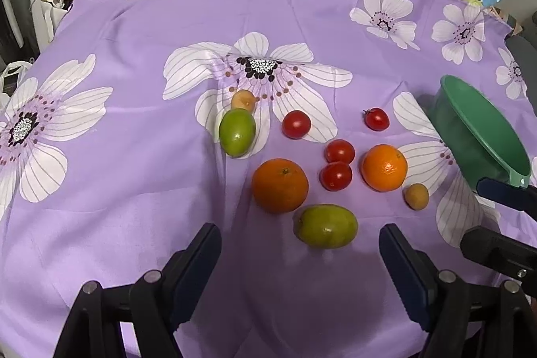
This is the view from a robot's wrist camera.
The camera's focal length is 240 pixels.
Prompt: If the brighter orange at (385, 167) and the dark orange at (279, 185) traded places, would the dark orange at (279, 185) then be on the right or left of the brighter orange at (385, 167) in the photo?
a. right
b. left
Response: a.

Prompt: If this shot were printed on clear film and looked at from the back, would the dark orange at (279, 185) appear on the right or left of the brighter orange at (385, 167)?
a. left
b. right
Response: b.

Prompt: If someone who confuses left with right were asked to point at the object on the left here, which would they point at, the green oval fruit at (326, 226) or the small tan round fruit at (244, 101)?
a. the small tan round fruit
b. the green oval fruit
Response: b.

